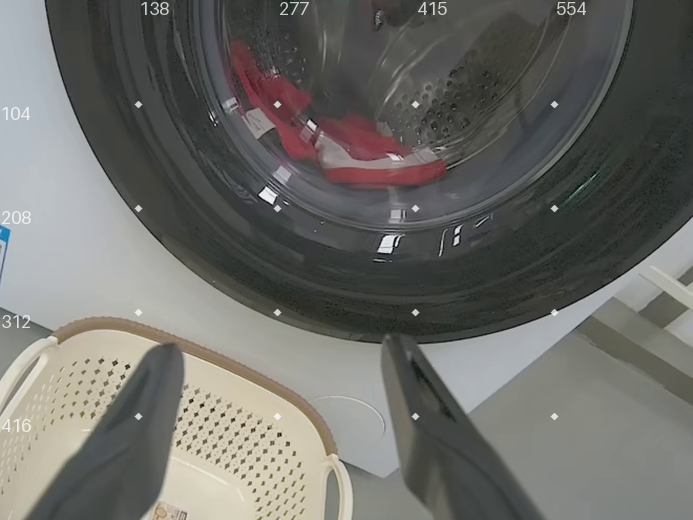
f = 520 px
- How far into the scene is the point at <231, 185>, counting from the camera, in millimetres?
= 392
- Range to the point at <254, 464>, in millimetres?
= 526
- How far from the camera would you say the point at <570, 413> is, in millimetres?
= 1054
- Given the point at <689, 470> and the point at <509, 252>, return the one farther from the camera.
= point at <689, 470>
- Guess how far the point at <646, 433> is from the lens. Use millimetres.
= 1185
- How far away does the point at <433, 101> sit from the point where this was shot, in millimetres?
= 451
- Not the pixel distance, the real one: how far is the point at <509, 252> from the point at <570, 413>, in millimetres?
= 780
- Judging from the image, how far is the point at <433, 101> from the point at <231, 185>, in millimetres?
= 189
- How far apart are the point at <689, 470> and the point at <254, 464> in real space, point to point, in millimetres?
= 1085
